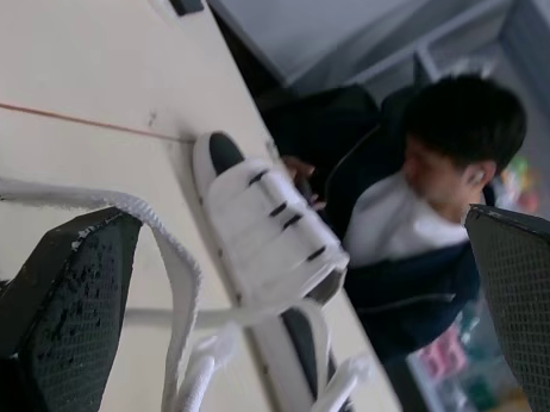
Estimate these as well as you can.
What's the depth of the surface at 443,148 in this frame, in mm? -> 872 millimetres
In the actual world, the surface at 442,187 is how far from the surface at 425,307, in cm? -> 23.5 centimetres
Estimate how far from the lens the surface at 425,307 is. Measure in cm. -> 92.5 centimetres
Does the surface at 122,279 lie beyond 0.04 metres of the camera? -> yes
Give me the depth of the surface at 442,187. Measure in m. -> 0.909 metres
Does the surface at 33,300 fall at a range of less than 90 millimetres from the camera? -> yes
